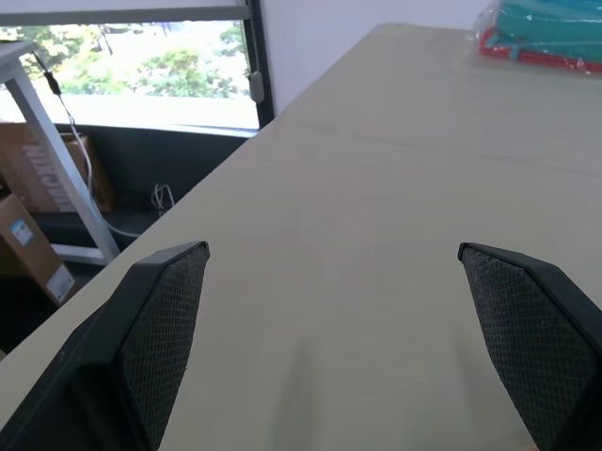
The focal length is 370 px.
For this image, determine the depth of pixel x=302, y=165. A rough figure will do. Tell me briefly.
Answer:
From the lens, pixel x=302, y=165 is about 291 millimeters away.
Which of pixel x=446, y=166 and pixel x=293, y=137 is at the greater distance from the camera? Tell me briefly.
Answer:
Comparing pixel x=446, y=166 with pixel x=293, y=137, the object at greater depth is pixel x=293, y=137.
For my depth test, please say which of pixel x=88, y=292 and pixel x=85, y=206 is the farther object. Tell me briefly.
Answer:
Of pixel x=88, y=292 and pixel x=85, y=206, the more remote from the camera is pixel x=85, y=206.
